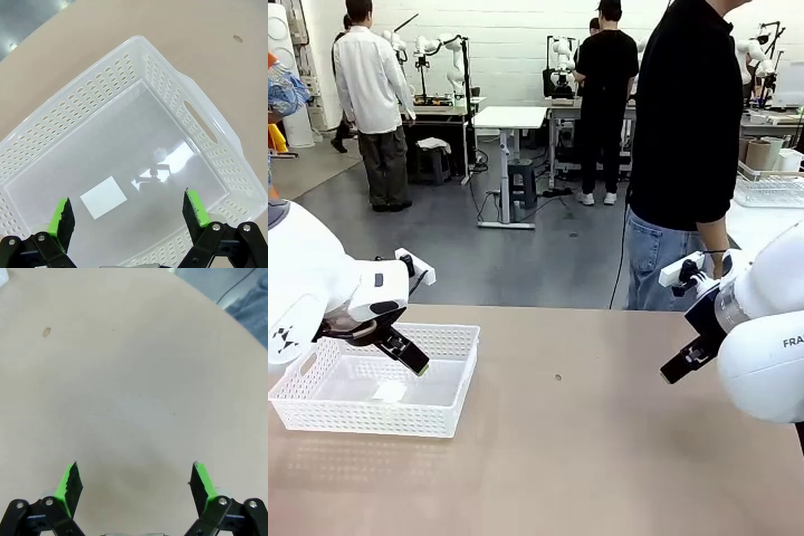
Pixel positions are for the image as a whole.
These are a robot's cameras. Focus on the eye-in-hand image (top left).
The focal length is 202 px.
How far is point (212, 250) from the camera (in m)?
0.073
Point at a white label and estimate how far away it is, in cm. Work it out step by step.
Location: (103, 196)
Edge pixels: (95, 186), (111, 210)
Size in pixels = sqrt((111 - 95)**2 + (210 - 186)**2) = 29 px
Real size ~ 3.5 cm
Depth = focal length * real size / size in pixels = 202 * 3.5 / 29 = 24.4 cm
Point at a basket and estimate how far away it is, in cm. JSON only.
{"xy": [82, 106], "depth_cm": 23.1}
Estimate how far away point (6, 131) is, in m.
0.277
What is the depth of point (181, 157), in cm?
23.4
